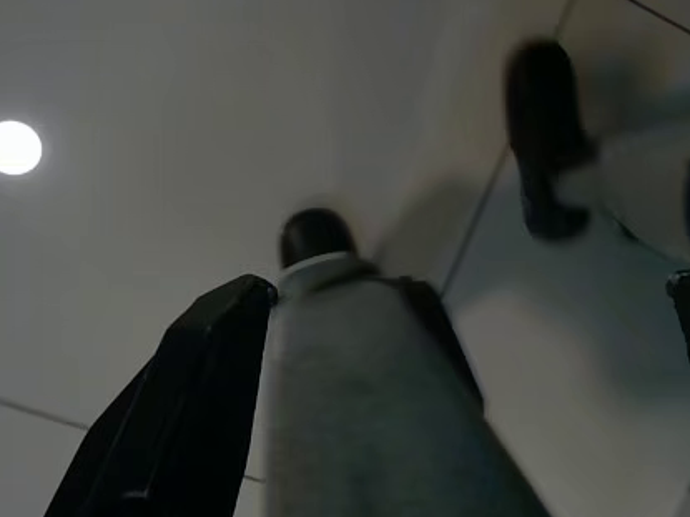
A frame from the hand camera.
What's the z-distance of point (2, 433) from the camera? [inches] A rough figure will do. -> 26 inches
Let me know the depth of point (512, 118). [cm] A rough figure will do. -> 59 centimetres
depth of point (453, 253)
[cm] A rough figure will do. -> 65 centimetres
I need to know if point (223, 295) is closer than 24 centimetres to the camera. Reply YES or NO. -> YES
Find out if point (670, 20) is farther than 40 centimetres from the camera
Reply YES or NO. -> YES
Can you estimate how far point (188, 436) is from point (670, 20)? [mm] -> 667 millimetres
